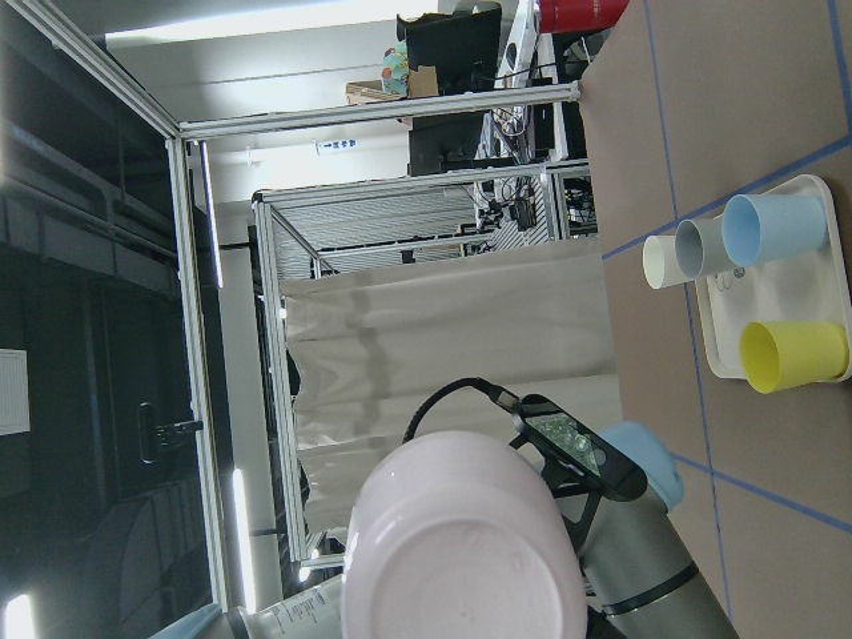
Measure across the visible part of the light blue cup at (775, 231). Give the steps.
True size ≈ 6.5 cm
Endpoints: (775, 195), (775, 258)
Size in pixels = 258 - 195 = 63 px
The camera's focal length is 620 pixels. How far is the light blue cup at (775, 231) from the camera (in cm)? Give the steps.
Distance = focal length * true size / size in pixels = 620 * 6.5 / 63 = 64.0 cm
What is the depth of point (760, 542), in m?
0.839
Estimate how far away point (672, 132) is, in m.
0.962
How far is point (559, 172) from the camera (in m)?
2.013
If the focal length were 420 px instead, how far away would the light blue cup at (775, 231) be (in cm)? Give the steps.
Distance = focal length * true size / size in pixels = 420 * 6.5 / 63 = 43.3 cm
